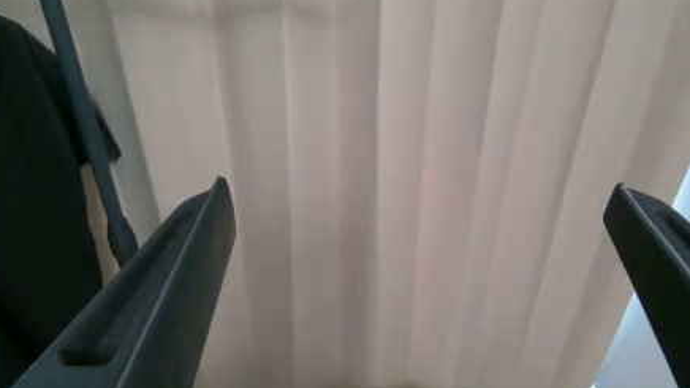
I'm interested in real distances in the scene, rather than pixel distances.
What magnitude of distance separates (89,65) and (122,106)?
71 millimetres

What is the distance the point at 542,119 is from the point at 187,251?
2.730ft

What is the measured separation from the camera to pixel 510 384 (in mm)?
1237

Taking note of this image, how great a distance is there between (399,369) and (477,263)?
1.147 ft

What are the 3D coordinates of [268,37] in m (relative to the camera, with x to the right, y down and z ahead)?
(-0.110, -0.229, 0.778)

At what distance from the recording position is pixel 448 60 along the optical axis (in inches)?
31.43

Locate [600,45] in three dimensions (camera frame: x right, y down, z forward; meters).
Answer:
(0.403, -0.234, 0.789)

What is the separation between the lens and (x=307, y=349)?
1.127m

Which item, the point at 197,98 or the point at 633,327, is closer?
the point at 197,98

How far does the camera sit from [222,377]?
1.164 m

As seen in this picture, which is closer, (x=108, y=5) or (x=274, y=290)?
(x=108, y=5)

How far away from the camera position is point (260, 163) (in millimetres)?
889

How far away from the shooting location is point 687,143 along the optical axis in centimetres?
88.1

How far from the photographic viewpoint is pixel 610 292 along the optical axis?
1.081 meters

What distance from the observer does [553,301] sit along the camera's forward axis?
1088mm

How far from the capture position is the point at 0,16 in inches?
27.88

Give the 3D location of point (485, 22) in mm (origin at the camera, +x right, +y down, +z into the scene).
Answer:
(211, -255, 768)

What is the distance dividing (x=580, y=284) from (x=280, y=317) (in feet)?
2.119

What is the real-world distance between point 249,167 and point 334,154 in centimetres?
14.8

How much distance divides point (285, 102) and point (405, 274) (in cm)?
42.4

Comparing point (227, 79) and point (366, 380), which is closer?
point (227, 79)
